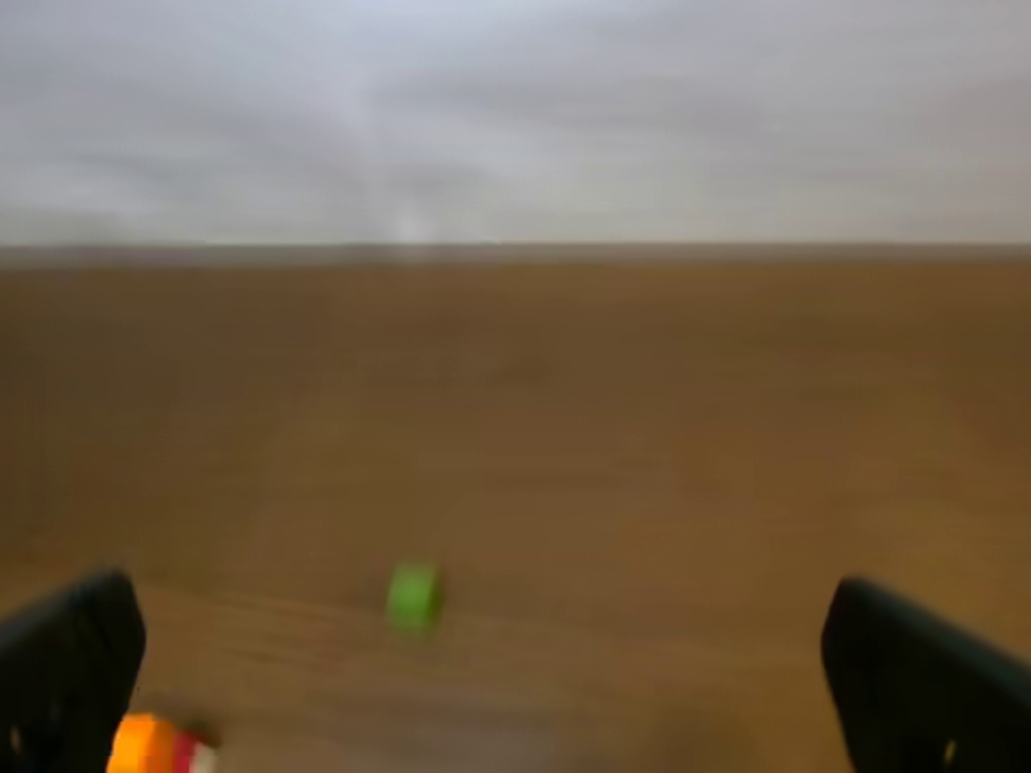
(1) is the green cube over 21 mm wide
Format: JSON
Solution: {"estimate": true}
